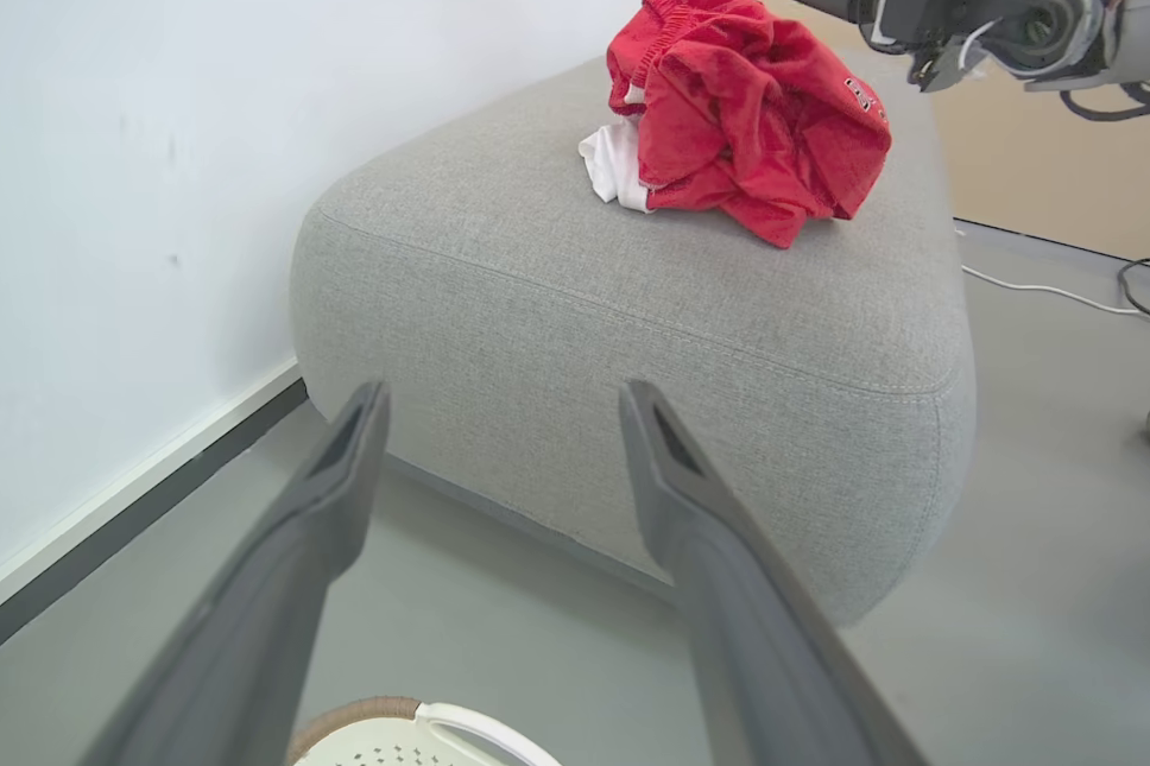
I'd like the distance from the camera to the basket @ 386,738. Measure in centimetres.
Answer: about 35.9 centimetres
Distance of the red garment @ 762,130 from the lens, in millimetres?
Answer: about 377 millimetres
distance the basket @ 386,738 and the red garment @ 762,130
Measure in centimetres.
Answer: about 46.7 centimetres
